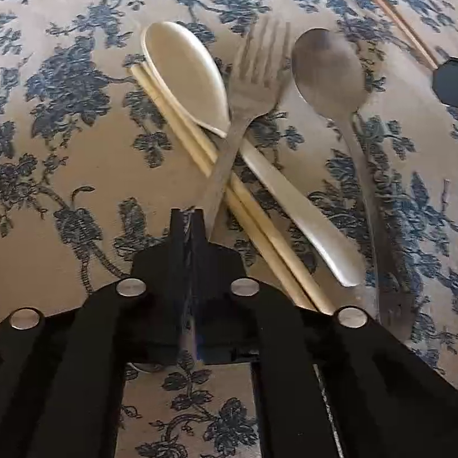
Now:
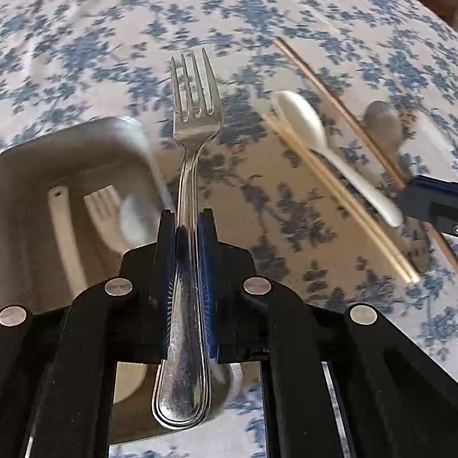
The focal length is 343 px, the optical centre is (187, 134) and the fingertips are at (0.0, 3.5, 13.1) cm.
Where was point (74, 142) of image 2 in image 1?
out of view
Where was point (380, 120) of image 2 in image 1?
[325, 59]
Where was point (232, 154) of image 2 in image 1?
[49, 152]
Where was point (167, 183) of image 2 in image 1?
out of view
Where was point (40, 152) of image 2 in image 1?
out of view
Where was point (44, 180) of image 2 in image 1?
out of view
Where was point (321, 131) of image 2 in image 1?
[222, 89]
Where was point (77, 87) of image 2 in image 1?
out of view
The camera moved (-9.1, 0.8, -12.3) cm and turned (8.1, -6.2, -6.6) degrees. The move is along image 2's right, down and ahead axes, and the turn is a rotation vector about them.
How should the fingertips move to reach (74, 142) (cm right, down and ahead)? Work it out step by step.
Same point in image 1: out of view, so can't triangulate
Depth ~ 25.1 cm
Right of the camera ~ -8.5 cm
Down from the camera ~ 0.6 cm
Offset = (right, down, depth) - fingertips = (-8.5, 0.6, 25.1) - (0.0, 3.5, 13.1) = (-8.5, -2.9, 12.0) cm
Is that point where the fingertips would close? no
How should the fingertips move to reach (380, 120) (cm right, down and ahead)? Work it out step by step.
Same point in image 1: (325, 59)
Lens distortion: too large to triangulate
Depth ~ 28.3 cm
Right of the camera ~ 18.0 cm
Down from the camera ~ -1.4 cm
Offset = (right, down, depth) - fingertips = (18.0, -1.4, 28.3) - (0.0, 3.5, 13.1) = (18.0, -4.9, 15.2) cm
Is that point where the fingertips would close? no
